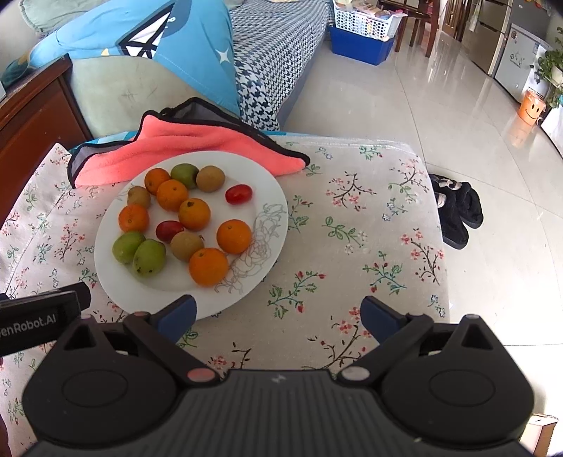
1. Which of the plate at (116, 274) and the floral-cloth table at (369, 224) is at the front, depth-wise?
The plate.
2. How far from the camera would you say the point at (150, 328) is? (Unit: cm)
7.5 cm.
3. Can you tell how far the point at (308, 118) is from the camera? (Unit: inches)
36.7 in.
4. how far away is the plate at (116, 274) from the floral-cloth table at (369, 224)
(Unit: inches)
10.1 in.
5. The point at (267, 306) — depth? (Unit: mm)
213 mm.
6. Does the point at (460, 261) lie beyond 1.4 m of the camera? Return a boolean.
False
